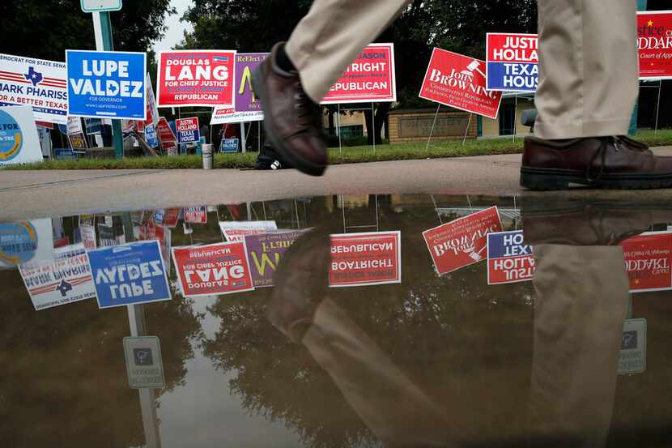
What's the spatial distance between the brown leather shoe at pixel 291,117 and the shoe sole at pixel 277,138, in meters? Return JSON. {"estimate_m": 0.05}
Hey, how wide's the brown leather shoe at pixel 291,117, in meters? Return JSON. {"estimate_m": 0.12}
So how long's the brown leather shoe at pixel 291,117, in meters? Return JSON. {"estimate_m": 0.26}
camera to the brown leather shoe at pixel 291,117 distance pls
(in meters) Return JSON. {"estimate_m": 1.73}
